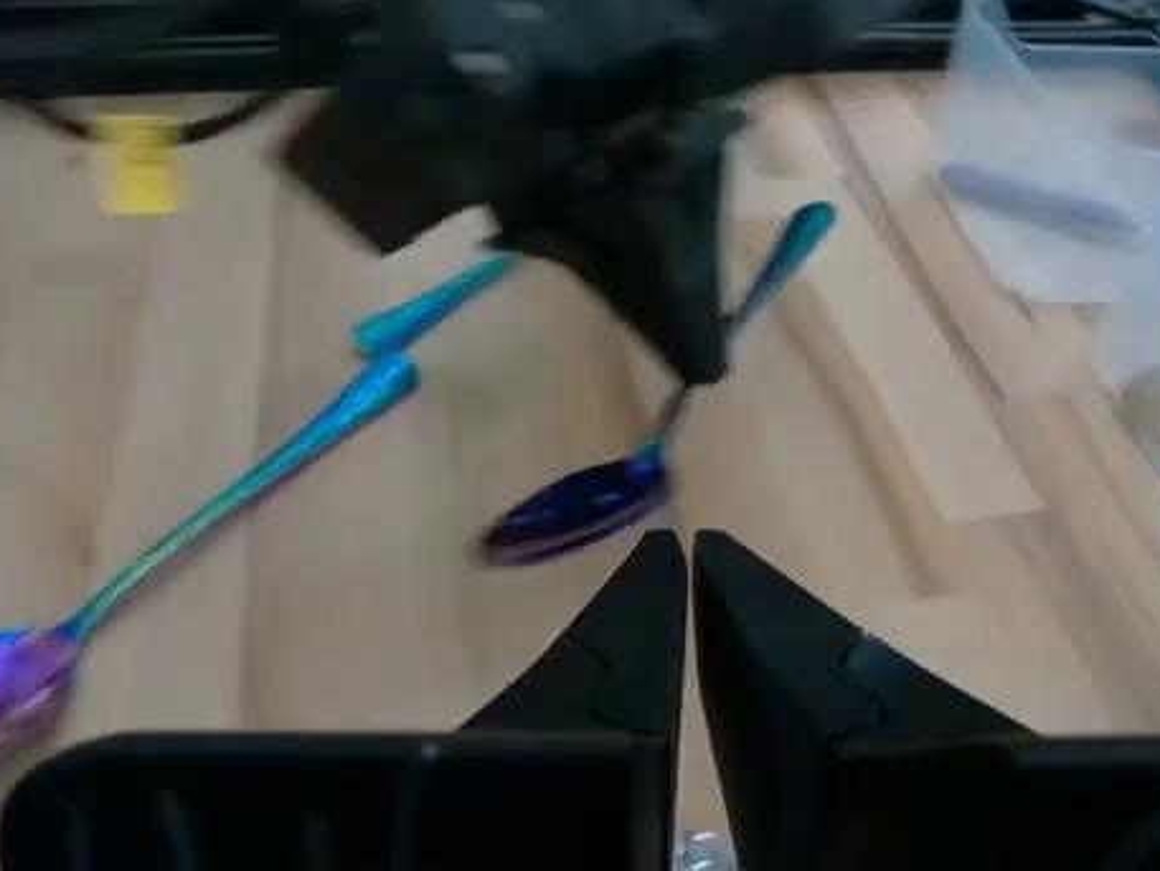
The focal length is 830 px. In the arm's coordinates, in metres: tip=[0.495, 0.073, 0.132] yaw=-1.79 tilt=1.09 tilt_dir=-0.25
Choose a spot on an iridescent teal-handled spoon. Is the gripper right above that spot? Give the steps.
Iridescent teal-handled spoon: pixel (384, 333)
Spot straight below the gripper: (622, 850)
Error right in the image ≈ -0.093 m
Error up in the image ≈ 0.176 m
Image right, in the arm's axes = (cos(yaw), sin(yaw)) = (cos(-1.79), sin(-1.79)) = (-0.217, -0.976)
Image up, in the arm's axes = (-sin(yaw), cos(yaw)) = (0.976, -0.217)
Move = error right × image right + error up × image up = -0.093 × (-0.217, -0.976) + 0.176 × (0.976, -0.217) = (0.192, 0.053) m
New position = tip + move = (0.495, 0.073) + (0.192, 0.053) = (0.687, 0.126) m
Distance to move = √(0.192² + 0.053²) = 0.199 m
Lined up (within 0.02 m)? 0.199 ≥ 0.02, so no
